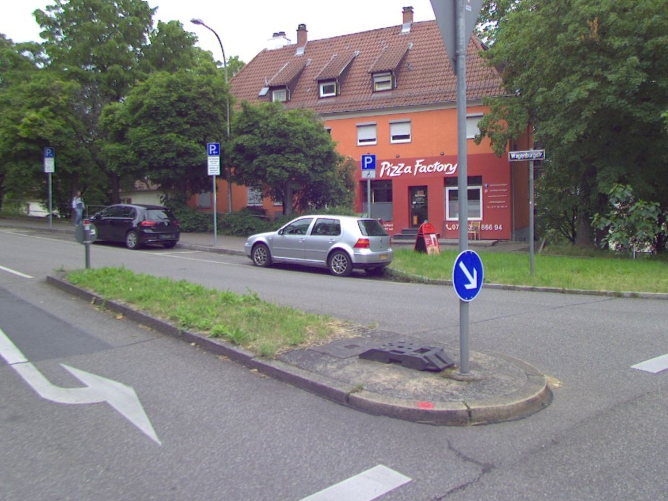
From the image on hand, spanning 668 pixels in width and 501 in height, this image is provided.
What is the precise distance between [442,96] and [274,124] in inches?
365

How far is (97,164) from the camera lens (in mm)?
29891

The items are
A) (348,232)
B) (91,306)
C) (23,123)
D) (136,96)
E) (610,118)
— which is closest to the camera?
(91,306)

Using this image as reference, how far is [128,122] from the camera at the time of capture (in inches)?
895

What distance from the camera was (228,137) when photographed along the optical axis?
2423cm

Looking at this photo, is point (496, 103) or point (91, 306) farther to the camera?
point (496, 103)

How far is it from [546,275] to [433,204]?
14.8m

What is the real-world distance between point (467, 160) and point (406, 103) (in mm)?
3979

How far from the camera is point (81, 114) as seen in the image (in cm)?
2974

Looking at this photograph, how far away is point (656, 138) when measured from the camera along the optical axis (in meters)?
21.3

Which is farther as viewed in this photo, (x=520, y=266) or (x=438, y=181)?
(x=438, y=181)

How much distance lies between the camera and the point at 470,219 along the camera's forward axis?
26538 millimetres

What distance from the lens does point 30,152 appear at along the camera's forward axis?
83.5 ft

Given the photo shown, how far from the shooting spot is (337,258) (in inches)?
544

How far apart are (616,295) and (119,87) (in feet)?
80.5

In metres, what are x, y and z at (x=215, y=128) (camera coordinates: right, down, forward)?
(-4.96, -4.91, 23.53)

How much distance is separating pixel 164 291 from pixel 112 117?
55.5 ft

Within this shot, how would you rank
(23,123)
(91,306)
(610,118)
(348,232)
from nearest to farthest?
1. (91,306)
2. (348,232)
3. (610,118)
4. (23,123)

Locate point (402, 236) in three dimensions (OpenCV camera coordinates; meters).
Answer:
(3.23, -0.63, 27.30)

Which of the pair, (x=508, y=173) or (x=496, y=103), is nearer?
(x=496, y=103)

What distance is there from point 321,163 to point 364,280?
1063cm

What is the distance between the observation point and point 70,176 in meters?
27.2

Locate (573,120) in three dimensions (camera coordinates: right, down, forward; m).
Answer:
(8.00, -4.18, 19.19)
